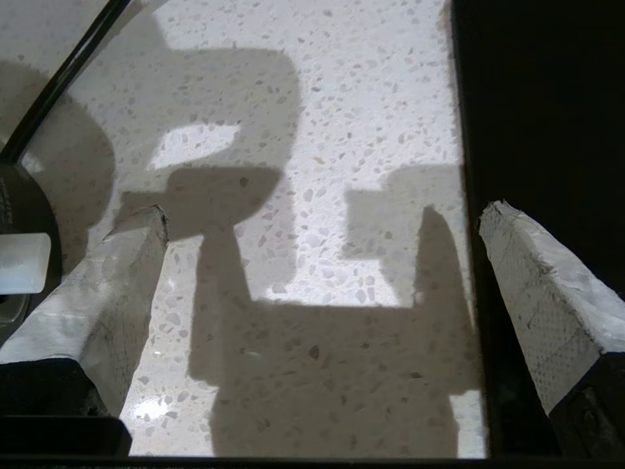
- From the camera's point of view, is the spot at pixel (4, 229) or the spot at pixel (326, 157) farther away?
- The spot at pixel (326, 157), by depth.
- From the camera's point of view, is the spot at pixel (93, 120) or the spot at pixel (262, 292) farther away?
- The spot at pixel (93, 120), by depth.
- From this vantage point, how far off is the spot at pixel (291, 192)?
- It's 16.5 centimeters away.
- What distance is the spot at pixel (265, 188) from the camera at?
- Around 16.6 centimeters.
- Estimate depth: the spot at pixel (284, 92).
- Maybe 18.0 centimeters.
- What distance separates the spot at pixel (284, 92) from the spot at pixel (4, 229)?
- Somewhere around 11.6 centimeters.
